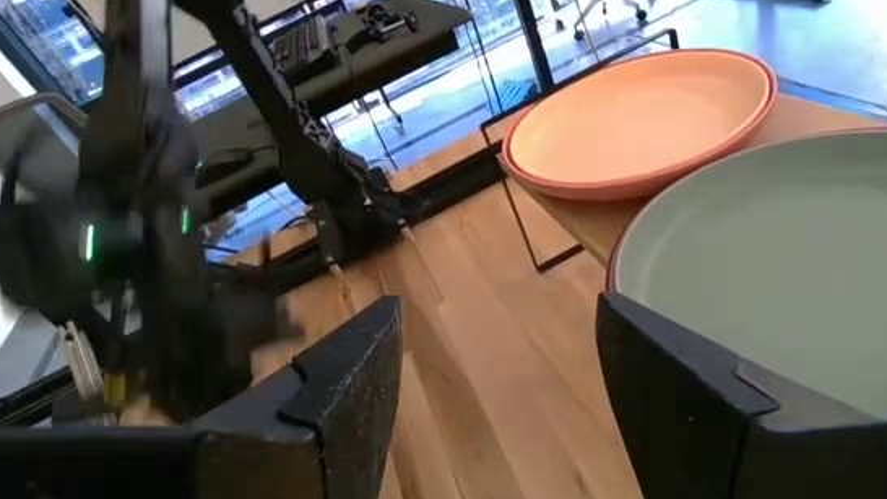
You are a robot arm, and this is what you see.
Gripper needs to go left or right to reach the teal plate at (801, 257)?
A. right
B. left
A. right
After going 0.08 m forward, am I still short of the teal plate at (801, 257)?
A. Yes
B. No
A. Yes
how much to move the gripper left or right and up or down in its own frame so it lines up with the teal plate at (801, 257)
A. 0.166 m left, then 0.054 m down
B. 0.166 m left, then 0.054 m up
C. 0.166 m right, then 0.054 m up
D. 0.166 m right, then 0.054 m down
D. 0.166 m right, then 0.054 m down
